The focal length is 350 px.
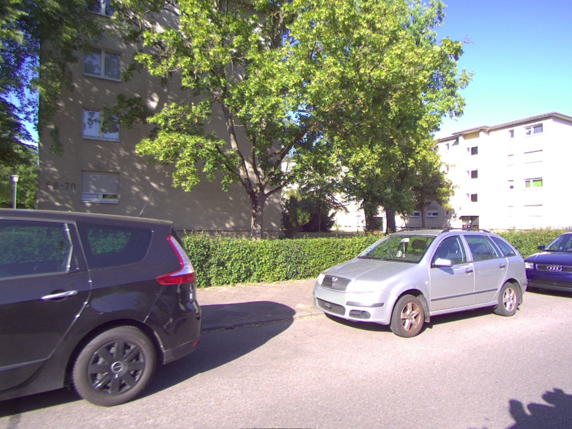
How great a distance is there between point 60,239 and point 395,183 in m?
30.0

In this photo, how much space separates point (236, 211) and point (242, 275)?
10.8 meters

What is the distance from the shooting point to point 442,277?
5339 mm

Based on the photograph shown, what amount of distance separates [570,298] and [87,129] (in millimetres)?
18246

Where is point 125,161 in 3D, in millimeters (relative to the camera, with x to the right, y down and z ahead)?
(-7606, -2424, 16564)

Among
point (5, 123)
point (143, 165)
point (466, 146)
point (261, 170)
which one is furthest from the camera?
point (466, 146)

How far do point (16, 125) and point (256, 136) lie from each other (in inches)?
287

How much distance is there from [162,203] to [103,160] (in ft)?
10.5

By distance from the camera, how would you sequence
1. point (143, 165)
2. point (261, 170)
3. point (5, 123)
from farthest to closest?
point (143, 165) > point (261, 170) > point (5, 123)

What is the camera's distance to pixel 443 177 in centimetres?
4545

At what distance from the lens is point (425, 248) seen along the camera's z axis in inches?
210

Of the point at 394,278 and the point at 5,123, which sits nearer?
the point at 394,278

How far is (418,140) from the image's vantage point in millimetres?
15566

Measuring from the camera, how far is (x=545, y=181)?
3548cm

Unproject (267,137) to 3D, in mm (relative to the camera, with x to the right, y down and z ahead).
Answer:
(-646, -2645, 12525)

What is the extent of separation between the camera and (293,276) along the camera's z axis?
9321 mm

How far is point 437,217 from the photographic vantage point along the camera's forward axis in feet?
152

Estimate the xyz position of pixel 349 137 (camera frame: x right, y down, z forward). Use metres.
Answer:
(1.93, -2.28, 10.86)

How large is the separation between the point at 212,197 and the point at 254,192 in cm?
386

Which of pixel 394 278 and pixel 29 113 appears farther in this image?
pixel 29 113

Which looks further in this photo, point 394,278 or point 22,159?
point 22,159

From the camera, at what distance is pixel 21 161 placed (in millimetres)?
10286

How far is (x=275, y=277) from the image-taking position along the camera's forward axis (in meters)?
9.27
